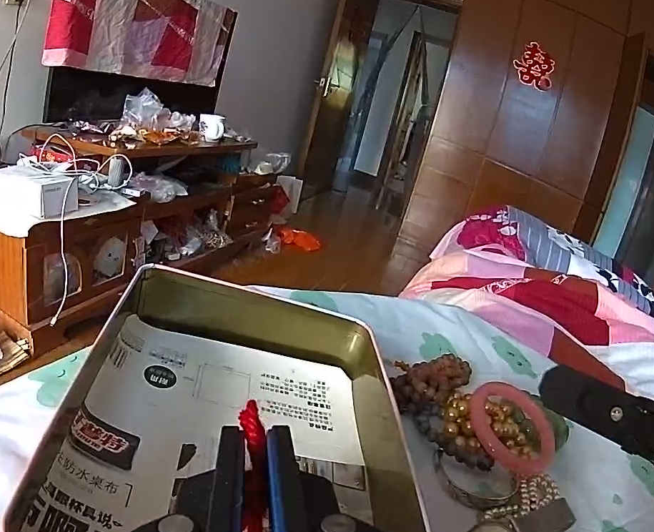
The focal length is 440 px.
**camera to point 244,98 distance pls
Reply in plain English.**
From where the picture was taken, point 244,98 is about 7.3 feet away.

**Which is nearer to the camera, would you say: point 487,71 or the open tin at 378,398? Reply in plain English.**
Between point 487,71 and the open tin at 378,398, the one closer to the camera is the open tin at 378,398.

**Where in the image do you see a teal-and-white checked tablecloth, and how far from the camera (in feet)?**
I'd need a view that shows the teal-and-white checked tablecloth, and this one doesn't.

